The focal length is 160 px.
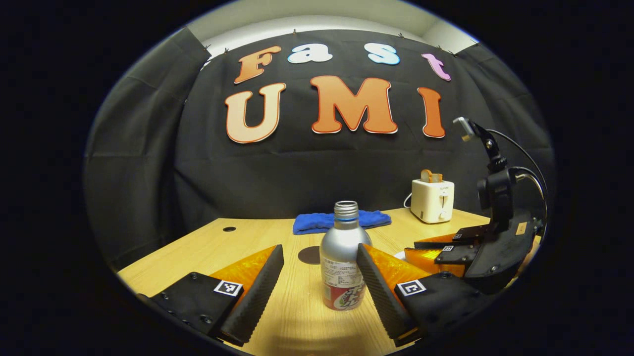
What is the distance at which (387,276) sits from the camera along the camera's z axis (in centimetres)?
8.0

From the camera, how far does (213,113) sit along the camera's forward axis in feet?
1.845

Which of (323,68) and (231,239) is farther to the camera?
(323,68)

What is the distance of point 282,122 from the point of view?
1.786 feet

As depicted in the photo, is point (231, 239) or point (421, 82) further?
point (421, 82)

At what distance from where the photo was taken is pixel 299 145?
55.1cm

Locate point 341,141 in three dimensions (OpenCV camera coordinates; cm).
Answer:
(8.7, -15.9, 55.4)

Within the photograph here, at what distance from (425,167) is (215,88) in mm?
1118

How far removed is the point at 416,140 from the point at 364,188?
0.353 metres

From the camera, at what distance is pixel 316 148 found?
1.820 feet

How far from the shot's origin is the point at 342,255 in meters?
0.137

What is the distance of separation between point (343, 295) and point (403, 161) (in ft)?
1.998

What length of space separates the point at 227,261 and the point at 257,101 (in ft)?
2.115

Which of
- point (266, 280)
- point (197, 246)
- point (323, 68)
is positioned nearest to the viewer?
point (266, 280)

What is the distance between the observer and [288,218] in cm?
57.9

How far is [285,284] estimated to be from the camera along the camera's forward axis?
21.6 centimetres

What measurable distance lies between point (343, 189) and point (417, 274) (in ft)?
1.664

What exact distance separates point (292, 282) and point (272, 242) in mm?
182

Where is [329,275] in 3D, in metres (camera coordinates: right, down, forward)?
(0.014, 0.120, 0.146)

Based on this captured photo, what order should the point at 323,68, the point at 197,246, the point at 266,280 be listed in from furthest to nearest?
the point at 323,68 > the point at 197,246 > the point at 266,280

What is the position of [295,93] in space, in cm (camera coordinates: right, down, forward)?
(-8.4, -39.1, 53.8)

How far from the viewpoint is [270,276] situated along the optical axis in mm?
95
